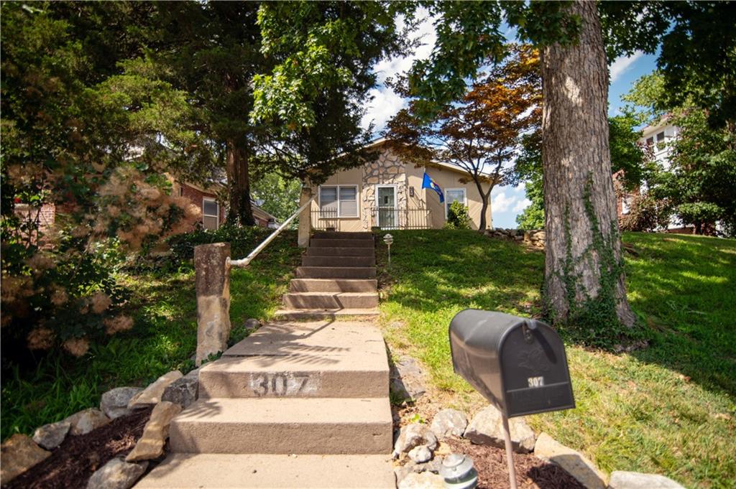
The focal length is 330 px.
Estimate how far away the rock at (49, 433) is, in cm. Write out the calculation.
Edge pixels: (32, 439), (70, 423)
Physical size ≈ 24.0 cm
Size in the image = √((70 − 32)² + (439 − 423)²) = 41 px
Distance = focal length × physical size / size in the image = 330 × 24.0 / 41 = 193.2 cm
